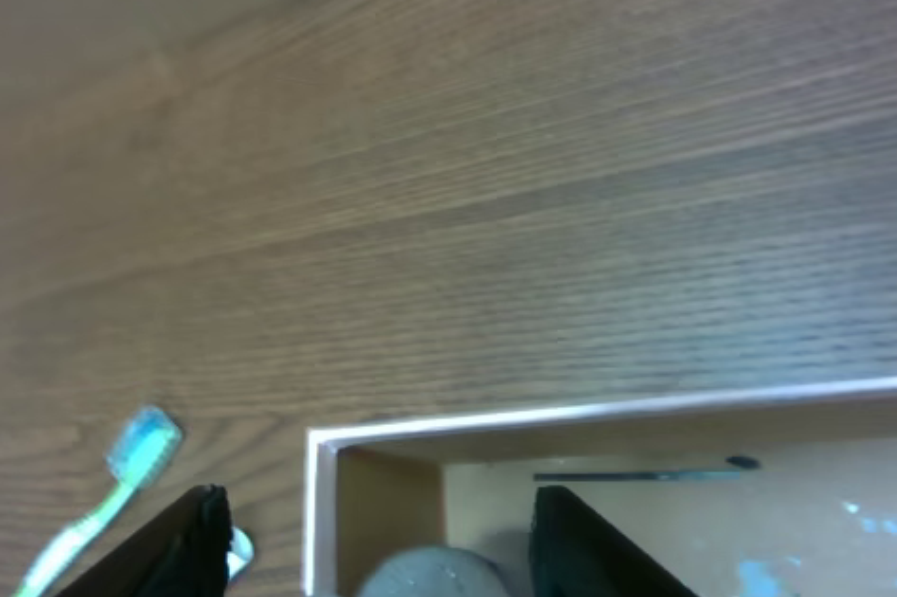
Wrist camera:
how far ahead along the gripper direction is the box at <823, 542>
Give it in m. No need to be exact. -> 0.07 meters.
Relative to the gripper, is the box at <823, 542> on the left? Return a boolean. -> False
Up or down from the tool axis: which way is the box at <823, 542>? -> Down.
